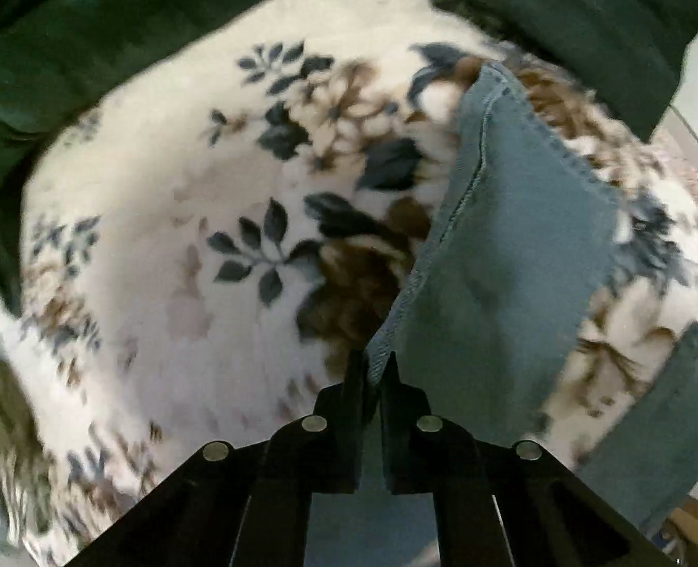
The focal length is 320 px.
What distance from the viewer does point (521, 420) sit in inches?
4.43

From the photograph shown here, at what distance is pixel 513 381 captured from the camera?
0.117 m

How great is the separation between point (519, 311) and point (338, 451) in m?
0.095

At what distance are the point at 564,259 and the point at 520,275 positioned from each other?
0.024 m

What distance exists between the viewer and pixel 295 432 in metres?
0.072

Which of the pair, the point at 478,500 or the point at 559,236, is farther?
the point at 559,236

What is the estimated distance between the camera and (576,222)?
119 mm

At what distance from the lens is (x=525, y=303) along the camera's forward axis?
122 mm

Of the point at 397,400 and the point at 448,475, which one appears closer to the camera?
the point at 448,475

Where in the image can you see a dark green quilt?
(93,19)

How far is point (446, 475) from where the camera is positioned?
0.179 feet

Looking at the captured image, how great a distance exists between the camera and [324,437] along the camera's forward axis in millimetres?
73

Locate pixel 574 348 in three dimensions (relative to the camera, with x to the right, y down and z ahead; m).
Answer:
(0.100, 0.029, 0.115)

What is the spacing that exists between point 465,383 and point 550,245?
0.231 feet

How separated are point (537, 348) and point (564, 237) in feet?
0.168

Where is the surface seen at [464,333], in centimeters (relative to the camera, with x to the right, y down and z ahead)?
(4.6, 2.0, 12.2)

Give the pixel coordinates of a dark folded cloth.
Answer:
[580,9]

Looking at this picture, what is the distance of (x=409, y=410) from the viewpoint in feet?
0.269

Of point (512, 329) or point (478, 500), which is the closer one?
point (478, 500)
